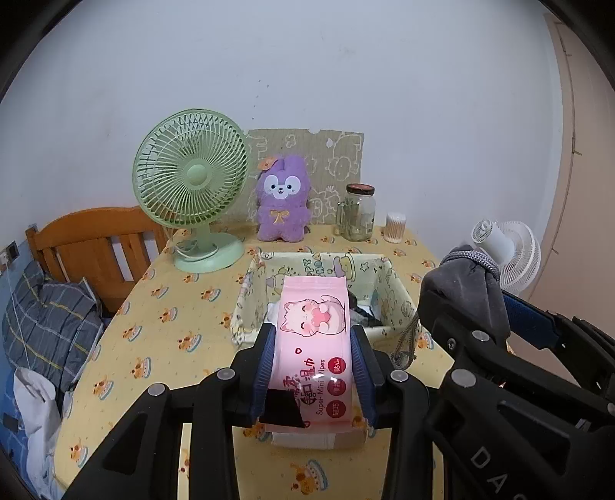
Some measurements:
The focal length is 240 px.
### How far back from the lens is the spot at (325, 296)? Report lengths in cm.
Depth: 14 cm.

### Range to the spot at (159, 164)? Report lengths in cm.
It's roughly 30 cm from the lens.

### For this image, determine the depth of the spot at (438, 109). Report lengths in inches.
It's about 21 in away.

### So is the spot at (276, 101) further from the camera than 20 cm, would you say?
Yes

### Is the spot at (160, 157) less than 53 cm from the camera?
Yes

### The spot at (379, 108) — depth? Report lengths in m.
0.53 m, roughly.

